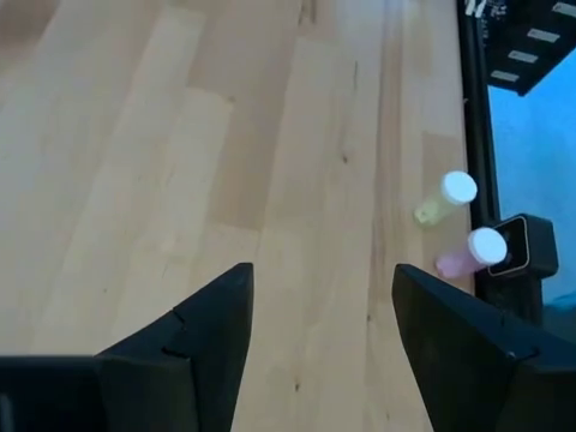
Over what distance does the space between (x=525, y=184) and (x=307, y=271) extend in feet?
4.837

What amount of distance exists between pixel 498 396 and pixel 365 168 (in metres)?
0.313

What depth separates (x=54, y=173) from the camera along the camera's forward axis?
312 millimetres

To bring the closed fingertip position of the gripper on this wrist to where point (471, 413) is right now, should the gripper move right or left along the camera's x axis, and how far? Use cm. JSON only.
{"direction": "right", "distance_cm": 2.3}

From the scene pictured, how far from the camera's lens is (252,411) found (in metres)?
0.267

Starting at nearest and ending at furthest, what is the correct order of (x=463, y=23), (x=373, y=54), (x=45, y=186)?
(x=45, y=186) < (x=373, y=54) < (x=463, y=23)

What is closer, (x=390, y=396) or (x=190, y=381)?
(x=190, y=381)

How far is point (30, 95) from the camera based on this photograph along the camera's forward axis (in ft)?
1.103

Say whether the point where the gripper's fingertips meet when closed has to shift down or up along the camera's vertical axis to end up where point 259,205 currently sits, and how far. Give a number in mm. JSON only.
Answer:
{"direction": "up", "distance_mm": 29}

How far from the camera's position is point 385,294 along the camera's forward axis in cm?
31.7

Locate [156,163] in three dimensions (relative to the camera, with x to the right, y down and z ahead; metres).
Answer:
(-0.112, -0.044, 0.330)

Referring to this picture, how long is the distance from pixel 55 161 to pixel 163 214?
3.94 inches

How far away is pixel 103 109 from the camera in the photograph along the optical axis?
34.2 centimetres

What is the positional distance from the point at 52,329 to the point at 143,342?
0.254 meters

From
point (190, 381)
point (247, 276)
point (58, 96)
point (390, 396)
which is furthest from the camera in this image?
point (58, 96)

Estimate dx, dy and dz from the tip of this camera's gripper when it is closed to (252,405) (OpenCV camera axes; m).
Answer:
(-0.035, 0.112, 0.159)

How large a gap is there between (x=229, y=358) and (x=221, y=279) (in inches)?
0.80

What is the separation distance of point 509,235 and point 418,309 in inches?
10.62

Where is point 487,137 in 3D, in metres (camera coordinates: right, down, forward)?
(0.206, -0.081, 0.398)

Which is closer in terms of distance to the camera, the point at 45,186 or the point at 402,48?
the point at 45,186

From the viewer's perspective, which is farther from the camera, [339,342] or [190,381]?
[339,342]

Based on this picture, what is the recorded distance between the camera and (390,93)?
40.5cm

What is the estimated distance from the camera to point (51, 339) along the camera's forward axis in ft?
0.869

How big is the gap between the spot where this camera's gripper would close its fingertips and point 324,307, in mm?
203

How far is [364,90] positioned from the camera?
39.9 cm

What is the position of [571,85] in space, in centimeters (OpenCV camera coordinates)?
(128.7, -59.0, 174.5)

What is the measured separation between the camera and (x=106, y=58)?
364mm
